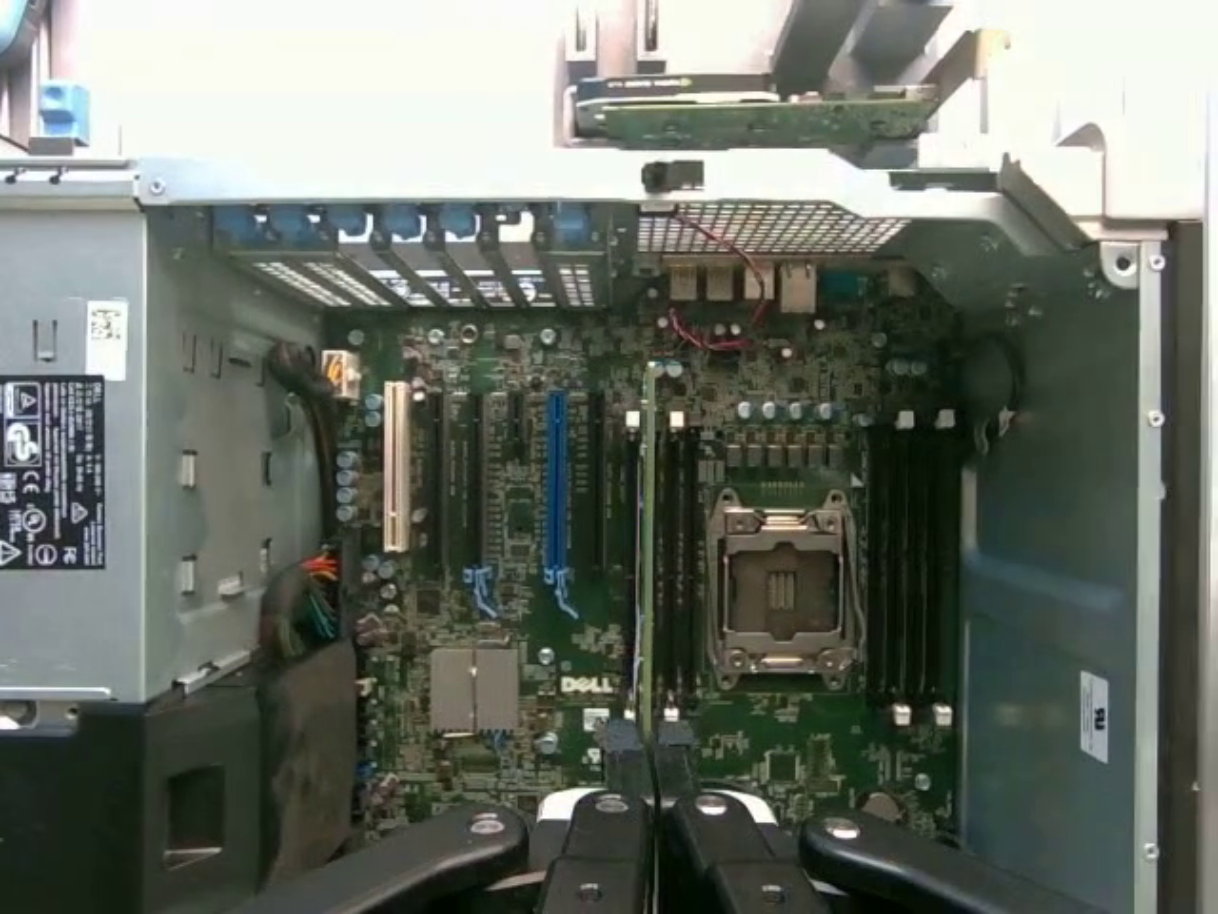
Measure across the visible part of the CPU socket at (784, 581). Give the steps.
Actual size: about 8.4 cm
Opposite edges: (784, 509), (784, 673)
Apparent size = 673 - 509 = 164 px
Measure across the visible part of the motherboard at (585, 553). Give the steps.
Actual size: about 31.0 cm
Opposite edges: (352, 555), (953, 551)
Apparent size = sqrt((953 - 352)^2 + (555 - 551)^2) = 601 px
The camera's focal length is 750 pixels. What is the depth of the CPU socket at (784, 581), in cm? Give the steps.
Depth = focal length * actual size / apparent size = 750 * 8.4 / 164 = 38.4 cm
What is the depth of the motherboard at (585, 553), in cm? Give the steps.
Depth = focal length * actual size / apparent size = 750 * 31.0 / 601 = 38.7 cm
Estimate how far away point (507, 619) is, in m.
0.389
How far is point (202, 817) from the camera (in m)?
0.262
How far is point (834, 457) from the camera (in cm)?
38.2
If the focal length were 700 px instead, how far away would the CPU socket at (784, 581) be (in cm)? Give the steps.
Depth = focal length * actual size / apparent size = 700 * 8.4 / 164 = 35.9 cm
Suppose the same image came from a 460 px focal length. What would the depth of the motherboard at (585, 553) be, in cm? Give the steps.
Depth = focal length * actual size / apparent size = 460 * 31.0 / 601 = 23.7 cm
